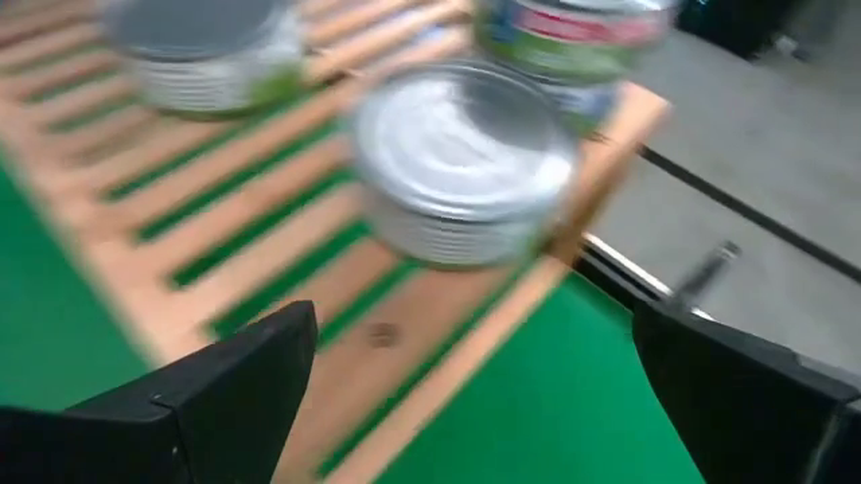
How far sideways must you move the gripper to be aligned with the tin at (210, 51)?
[A] 4.0 inches left [B] 4.0 inches right
A
Compute the distance along the gripper's forward axis from the finger tips to the tin at (210, 51).
[A] 3.8 inches [B] 7.4 inches [C] 2.0 inches [D] 1.0 inches
A
In this wrist-cam shot, should you move up or down to point straight at the silver-topped can at (464, 145)?
[A] up [B] down
A
